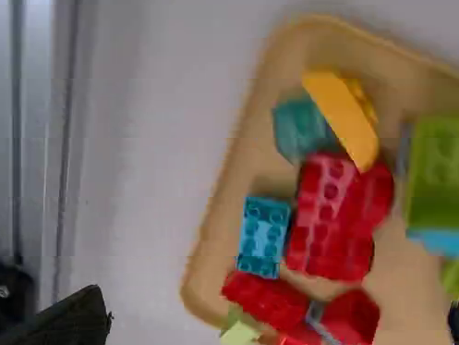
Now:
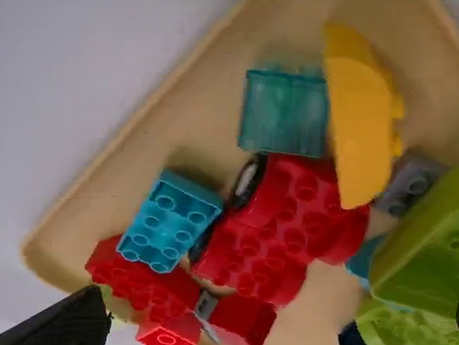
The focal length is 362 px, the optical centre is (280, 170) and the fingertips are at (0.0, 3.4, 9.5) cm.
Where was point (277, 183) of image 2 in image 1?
[314, 173]
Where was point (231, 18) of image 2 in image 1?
[251, 87]
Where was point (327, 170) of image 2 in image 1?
[345, 154]
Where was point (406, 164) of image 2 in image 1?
[401, 134]
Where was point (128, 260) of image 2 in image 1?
[245, 272]
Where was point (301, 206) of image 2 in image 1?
[338, 184]
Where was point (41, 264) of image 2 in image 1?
[197, 306]
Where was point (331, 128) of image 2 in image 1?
[329, 124]
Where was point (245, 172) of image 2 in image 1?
[296, 178]
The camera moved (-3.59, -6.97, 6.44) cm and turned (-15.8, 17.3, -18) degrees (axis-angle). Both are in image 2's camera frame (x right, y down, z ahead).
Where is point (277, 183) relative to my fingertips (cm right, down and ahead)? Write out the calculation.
In image 1: (314, 173)
Lens distortion: small
With the camera's turn undone = (314, 173) rotated by (15.8, -17.3, 18) degrees = (218, 64)
Shift in y = 64 - 183 = -119 px
Pixels from centre = 64 - 170 = -106 px
Depth = (focal length · move down - pixels from centre · move ahead) / shift = (362 · (-6.97) - (-106) · 6.44) / (-119) = (-2523.14 - (-682.64)) / (-119) = -1840.5 / (-119) = 15.5 cm
Right of the camera = (x - centre x) · depth / focal length = (277 - 280) · 15.5 / 362 = -0.1 cm
Down from the camera = (y - centre y) · depth / focal length = (183 - 170) · 15.5 / 362 = 0.6 cm
From the fingertips = (right, down, depth) - fingertips = (-0.1, 0.6, 15.5) - (0.0, 3.4, 9.5) = (-0.1, -2.8, 6.0) cm
Between the fingers? no
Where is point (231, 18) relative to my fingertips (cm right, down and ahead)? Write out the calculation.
In image 1: (251, 87)
Lens distortion: small
With the camera's turn undone = (251, 87) rotated by (15.8, -17.3, 18) degrees = (176, -62)
Shift in y = -62 - 18 = -80 px
Pixels from centre = -62 - 170 = -232 px
Depth = (focal length · move down - pixels from centre · move ahead) / shift = (362 · (-6.97) - (-232) · 6.44) / (-80) = (-2523.14 - (-1494.08)) / (-80) = -1029.06 / (-80) = 12.9 cm
Right of the camera = (x - centre x) · depth / focal length = (231 - 280) · 12.9 / 362 = -1.7 cm
Down from the camera = (y - centre y) · depth / focal length = (18 - 170) · 12.9 / 362 = -5.4 cm
From the fingertips = (right, down, depth) - fingertips = (-1.7, -5.4, 12.9) - (0.0, 3.4, 9.5) = (-1.7, -8.8, 3.4) cm
Between the fingers? no
